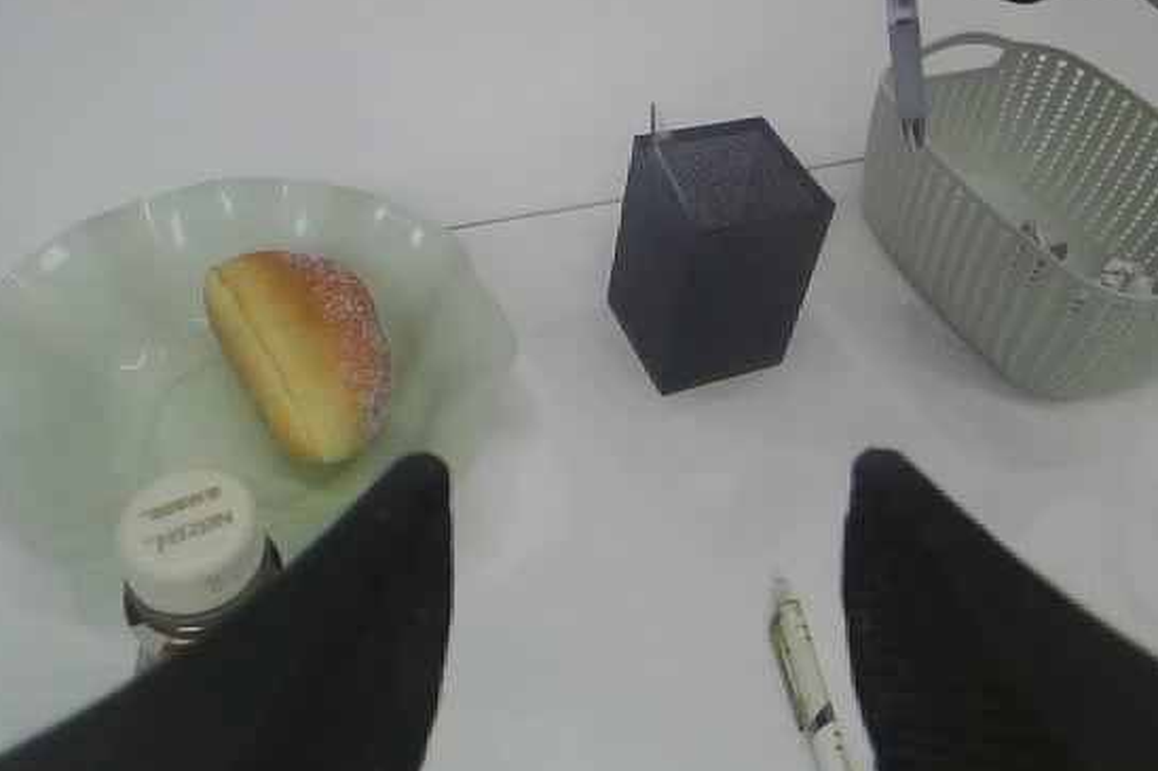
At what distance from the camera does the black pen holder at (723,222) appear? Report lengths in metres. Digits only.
0.445
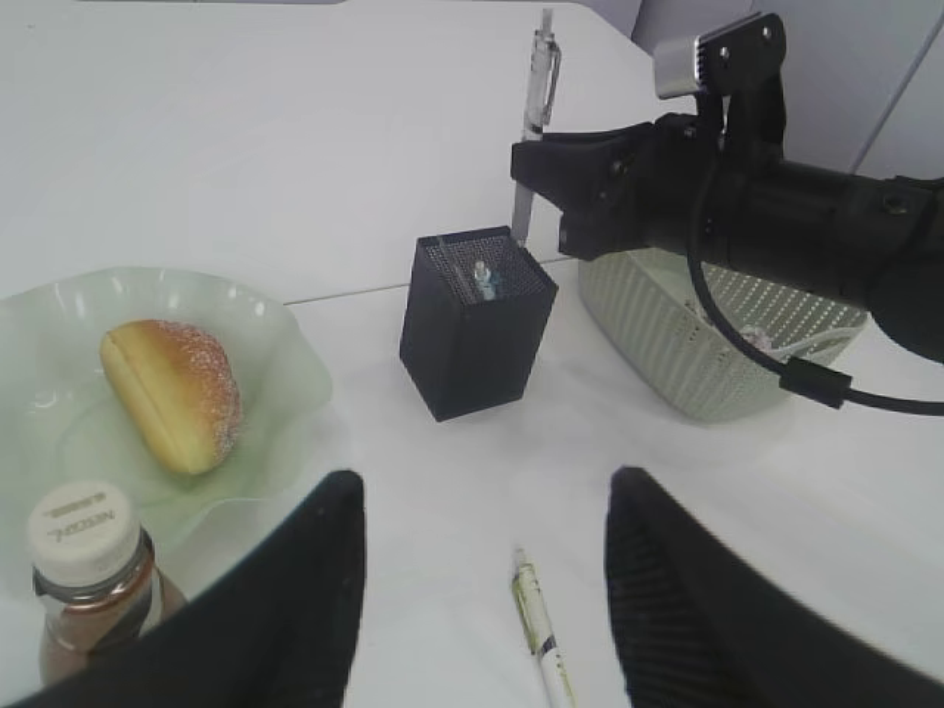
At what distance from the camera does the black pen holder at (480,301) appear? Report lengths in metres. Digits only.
0.439
